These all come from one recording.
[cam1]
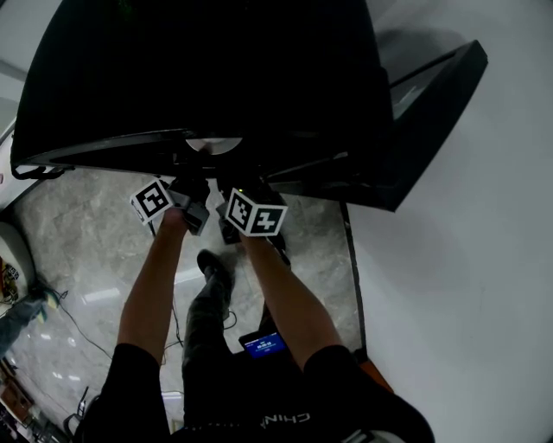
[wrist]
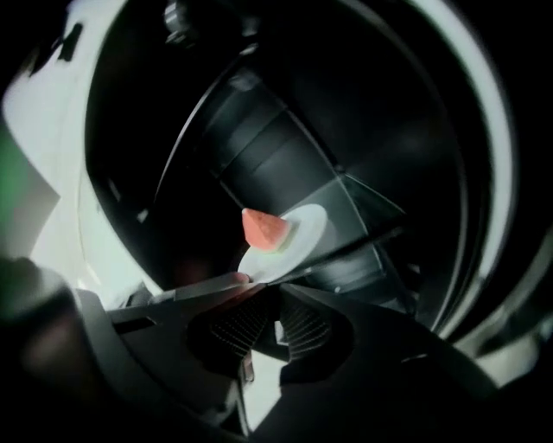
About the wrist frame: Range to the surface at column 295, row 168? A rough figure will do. 32 cm
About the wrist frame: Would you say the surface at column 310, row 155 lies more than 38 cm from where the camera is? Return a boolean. false
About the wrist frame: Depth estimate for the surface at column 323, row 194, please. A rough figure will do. 33 cm
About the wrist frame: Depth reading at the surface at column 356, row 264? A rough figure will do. 41 cm
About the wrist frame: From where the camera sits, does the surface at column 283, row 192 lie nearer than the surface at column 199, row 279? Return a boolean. false
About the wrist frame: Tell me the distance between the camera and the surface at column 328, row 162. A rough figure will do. 30 cm
